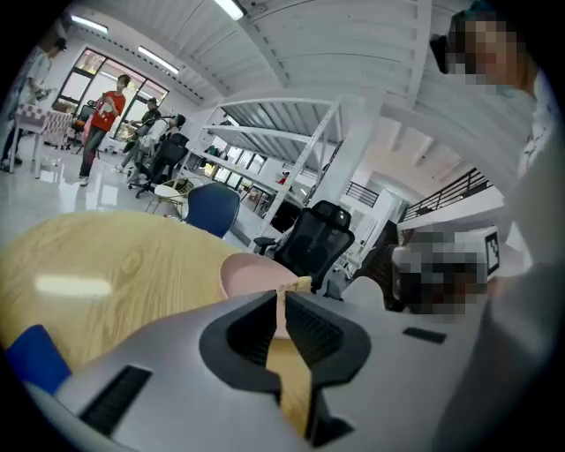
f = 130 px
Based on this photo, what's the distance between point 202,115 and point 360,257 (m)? 6.57 m
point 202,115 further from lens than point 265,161 No
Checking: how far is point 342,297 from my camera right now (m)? 0.80 m
